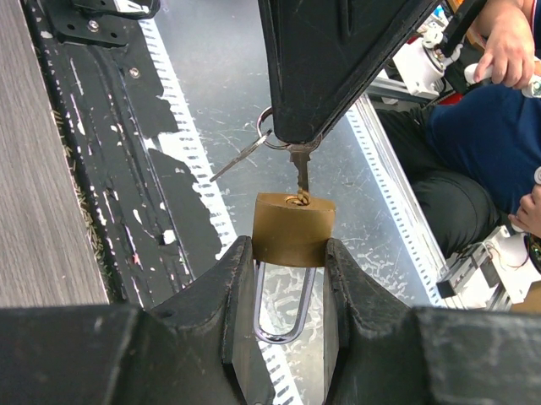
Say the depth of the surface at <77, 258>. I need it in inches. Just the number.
11.2
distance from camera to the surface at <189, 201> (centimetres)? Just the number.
36.7
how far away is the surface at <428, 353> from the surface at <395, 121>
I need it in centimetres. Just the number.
102.4
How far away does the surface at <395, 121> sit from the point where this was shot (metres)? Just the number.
0.978
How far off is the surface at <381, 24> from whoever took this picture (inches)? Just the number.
3.8
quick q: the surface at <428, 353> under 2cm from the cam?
No
